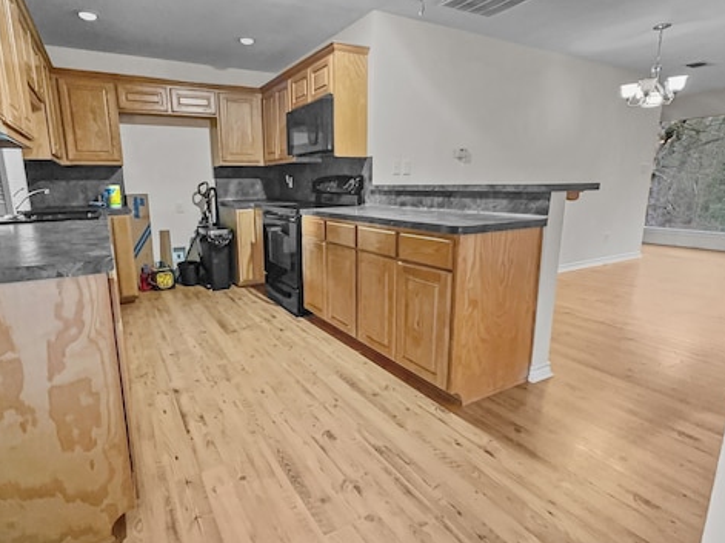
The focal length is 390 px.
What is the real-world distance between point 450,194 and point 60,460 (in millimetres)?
2368

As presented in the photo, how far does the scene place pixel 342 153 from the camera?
3.22 m

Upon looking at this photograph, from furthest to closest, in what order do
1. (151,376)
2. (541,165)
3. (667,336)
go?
(541,165), (667,336), (151,376)

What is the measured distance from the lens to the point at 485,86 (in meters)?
3.95

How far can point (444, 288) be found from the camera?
2003mm

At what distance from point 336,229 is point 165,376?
4.74ft

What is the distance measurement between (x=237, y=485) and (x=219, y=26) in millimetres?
3454

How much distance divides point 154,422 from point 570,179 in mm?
5102

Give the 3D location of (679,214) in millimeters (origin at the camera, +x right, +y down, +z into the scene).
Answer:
(5190, -965, 7214)

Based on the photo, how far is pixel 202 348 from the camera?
2.62 metres

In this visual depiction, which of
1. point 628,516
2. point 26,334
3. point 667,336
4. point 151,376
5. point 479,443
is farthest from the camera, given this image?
point 667,336

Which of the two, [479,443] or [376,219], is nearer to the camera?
[479,443]

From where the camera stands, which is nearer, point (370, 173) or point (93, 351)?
point (93, 351)

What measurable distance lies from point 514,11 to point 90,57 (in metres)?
3.91

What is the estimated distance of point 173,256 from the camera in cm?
435

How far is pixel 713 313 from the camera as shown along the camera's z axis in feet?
12.3

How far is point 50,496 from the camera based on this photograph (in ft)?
3.47

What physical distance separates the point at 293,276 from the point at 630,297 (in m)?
3.26

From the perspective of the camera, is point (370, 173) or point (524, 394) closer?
point (524, 394)

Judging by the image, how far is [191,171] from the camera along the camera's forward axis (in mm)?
4307

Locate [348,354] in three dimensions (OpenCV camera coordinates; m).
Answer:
(-0.12, 0.55, 2.64)

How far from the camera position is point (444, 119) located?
3.67 meters

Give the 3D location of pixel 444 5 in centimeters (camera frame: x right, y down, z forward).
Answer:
(60, -206, 309)
